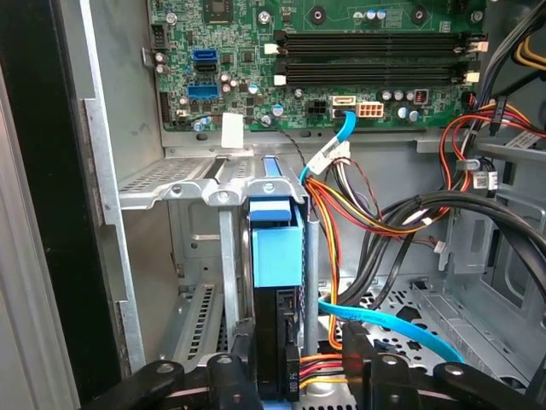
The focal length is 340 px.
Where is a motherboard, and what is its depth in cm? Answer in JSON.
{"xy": [287, 64], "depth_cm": 25.0}
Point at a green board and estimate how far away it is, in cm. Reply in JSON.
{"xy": [240, 38], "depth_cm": 24.9}
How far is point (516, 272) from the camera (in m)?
0.288
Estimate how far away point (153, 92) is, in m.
0.256
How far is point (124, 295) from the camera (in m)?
0.137
